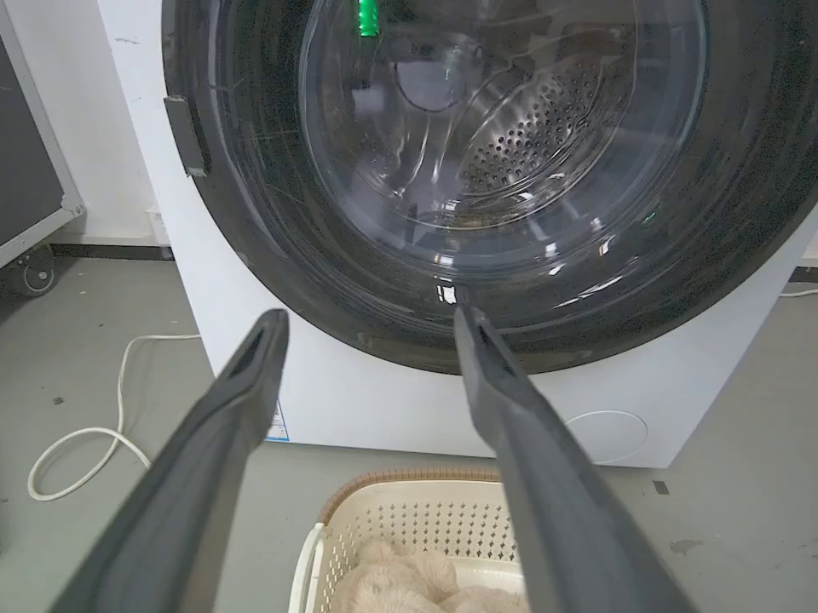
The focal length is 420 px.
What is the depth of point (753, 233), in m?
0.306
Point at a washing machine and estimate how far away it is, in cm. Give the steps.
Position in the image: (555, 163)
Endpoints: (168, 233), (811, 233)
Size in pixels = 811 - 168 = 643 px
Actual size ~ 59.0 cm
Depth = focal length * actual size / size in pixels = 420 * 59.0 / 643 = 38.5 cm
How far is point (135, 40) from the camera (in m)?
0.315
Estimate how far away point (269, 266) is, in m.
0.385
